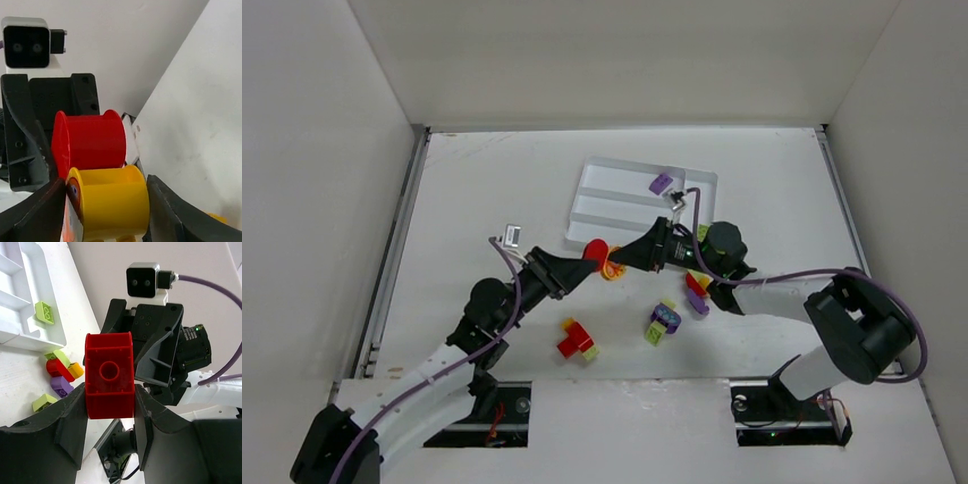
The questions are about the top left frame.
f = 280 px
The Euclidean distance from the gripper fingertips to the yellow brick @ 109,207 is 3.0 cm.
